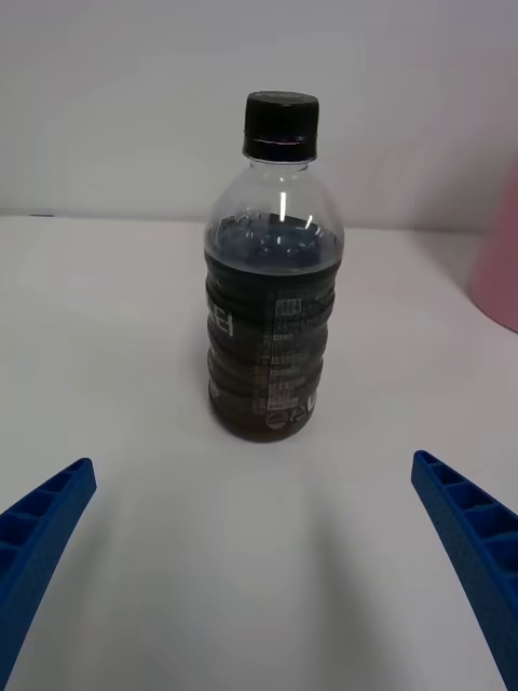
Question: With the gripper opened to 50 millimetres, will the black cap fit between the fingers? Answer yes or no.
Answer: yes

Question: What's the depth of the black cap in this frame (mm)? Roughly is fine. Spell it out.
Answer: one hundred sixty-seven millimetres

